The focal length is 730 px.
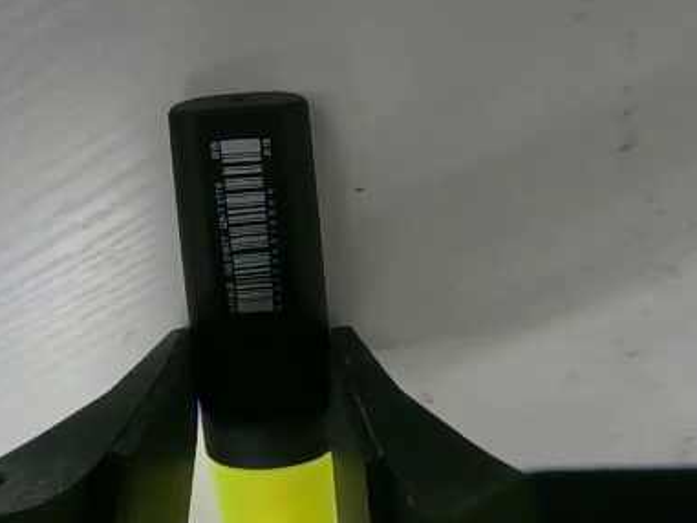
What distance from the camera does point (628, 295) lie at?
0.15 metres

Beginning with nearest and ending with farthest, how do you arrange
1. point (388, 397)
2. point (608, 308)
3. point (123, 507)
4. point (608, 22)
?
point (123, 507), point (388, 397), point (608, 22), point (608, 308)

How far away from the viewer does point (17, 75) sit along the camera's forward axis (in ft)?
0.40

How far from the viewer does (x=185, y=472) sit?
4.28 inches

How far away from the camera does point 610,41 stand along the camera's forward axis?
12.8cm

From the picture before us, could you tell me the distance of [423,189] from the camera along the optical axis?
138mm

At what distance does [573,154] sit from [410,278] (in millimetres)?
39

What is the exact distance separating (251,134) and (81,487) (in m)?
0.07

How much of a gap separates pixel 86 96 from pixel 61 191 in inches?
0.77

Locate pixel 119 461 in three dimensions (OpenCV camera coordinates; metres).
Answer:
(-0.026, 0.023, 0.080)

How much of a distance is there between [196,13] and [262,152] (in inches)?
1.02

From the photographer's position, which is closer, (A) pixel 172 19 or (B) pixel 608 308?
(A) pixel 172 19

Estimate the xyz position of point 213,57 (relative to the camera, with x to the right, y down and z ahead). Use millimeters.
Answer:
(-24, -35, 123)

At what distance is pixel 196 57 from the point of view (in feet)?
0.40

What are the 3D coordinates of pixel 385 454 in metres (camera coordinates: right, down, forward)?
(0.004, 0.022, 0.083)

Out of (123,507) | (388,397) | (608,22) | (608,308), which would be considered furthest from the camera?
(608,308)

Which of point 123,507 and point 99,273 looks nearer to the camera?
point 123,507

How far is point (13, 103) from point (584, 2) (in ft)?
0.33

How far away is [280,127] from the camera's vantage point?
0.397 feet

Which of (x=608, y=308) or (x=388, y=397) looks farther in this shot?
(x=608, y=308)

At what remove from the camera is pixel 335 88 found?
12.8cm

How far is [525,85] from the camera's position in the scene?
13.0 centimetres
